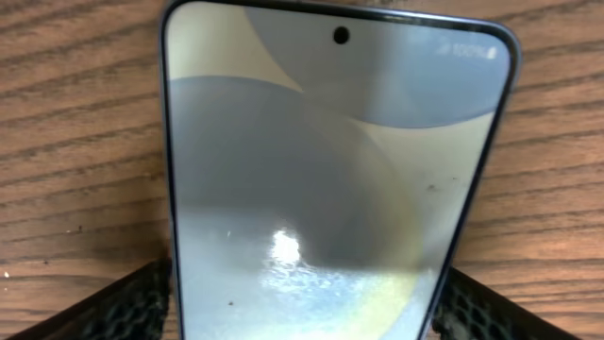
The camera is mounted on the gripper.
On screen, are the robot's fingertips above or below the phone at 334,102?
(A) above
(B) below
(B) below
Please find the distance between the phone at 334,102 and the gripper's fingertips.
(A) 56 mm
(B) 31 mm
(A) 56 mm
